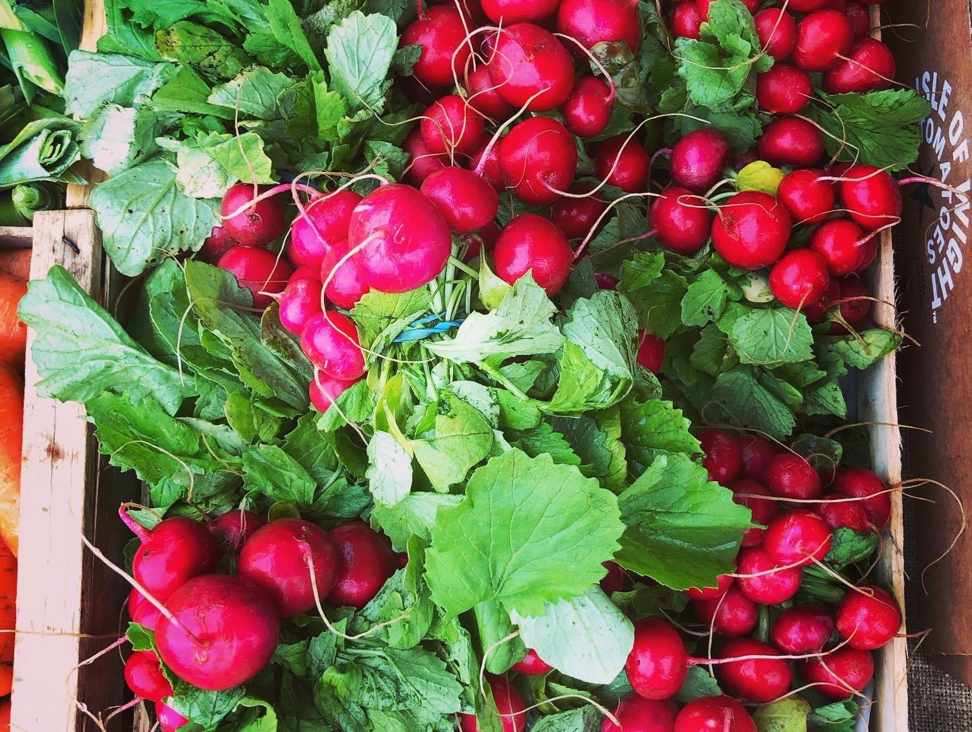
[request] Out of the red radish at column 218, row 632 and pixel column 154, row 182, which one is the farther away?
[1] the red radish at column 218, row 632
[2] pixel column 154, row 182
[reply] 2
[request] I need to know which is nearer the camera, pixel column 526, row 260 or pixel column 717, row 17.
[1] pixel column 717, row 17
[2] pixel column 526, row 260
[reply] 2
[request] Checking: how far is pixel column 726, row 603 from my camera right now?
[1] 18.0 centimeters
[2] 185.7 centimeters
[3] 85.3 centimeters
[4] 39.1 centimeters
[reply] 4
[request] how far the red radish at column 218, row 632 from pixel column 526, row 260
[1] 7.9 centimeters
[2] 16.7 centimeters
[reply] 2
